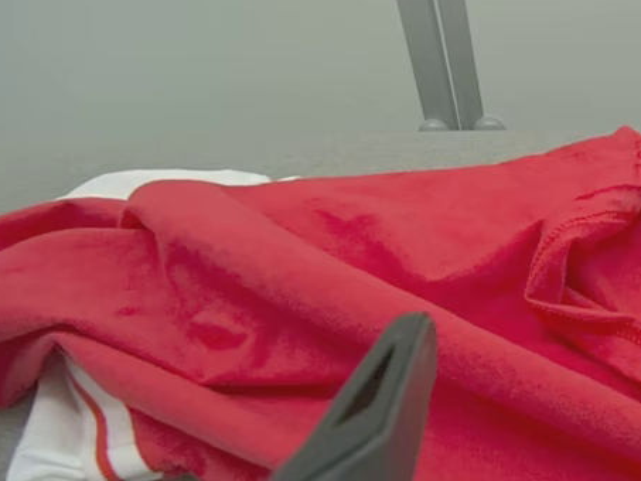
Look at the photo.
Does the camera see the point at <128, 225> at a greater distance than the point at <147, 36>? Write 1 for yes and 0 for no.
0
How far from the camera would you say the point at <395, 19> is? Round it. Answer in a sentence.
I'd estimate 81 cm.
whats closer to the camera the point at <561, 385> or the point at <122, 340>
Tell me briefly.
Looks like the point at <561, 385>.
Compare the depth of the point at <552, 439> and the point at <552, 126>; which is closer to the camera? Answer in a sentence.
Pretty sure it's the point at <552, 439>.
